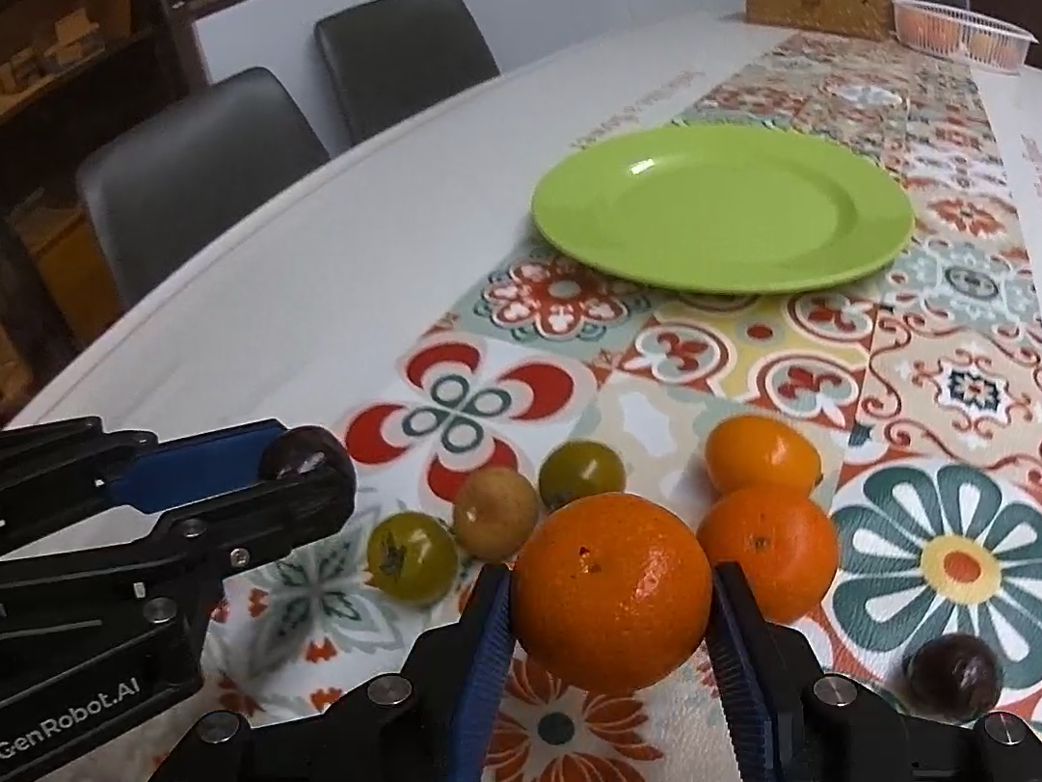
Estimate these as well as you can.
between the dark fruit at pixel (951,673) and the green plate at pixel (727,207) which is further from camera the green plate
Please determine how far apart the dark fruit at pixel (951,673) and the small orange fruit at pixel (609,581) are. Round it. 0.10 m
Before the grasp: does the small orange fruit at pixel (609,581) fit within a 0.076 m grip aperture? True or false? true
